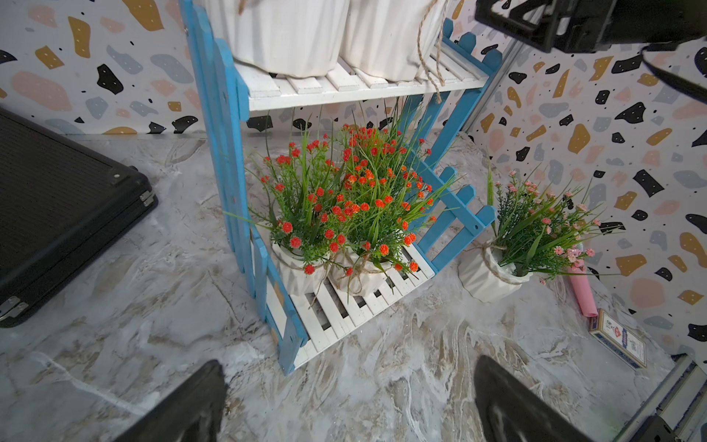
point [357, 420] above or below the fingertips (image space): Below.
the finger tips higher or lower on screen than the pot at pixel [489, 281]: Lower.
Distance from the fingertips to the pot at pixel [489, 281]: 39.3 cm.
